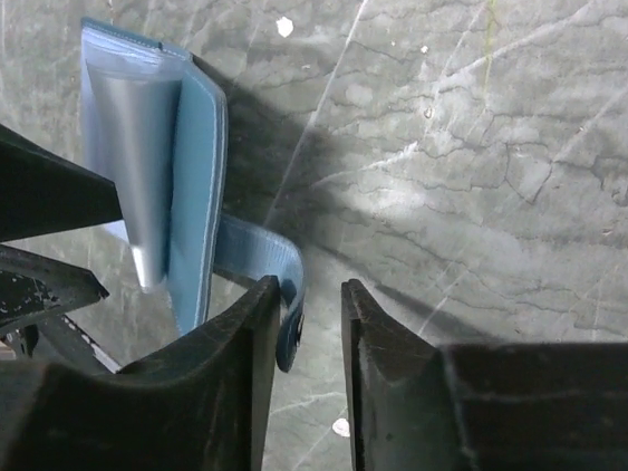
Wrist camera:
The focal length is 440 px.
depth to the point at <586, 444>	0.029m
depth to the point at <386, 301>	0.156m
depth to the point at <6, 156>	0.186m
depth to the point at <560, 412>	0.030m
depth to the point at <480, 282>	0.133m
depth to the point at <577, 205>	0.112m
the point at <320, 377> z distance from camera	0.186m
